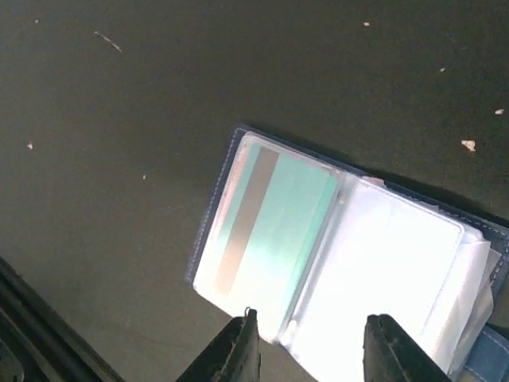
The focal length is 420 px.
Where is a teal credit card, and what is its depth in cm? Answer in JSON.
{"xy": [283, 192], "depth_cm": 21.4}
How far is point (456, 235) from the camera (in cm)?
16.9
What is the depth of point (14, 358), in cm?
34.5
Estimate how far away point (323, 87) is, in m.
0.220
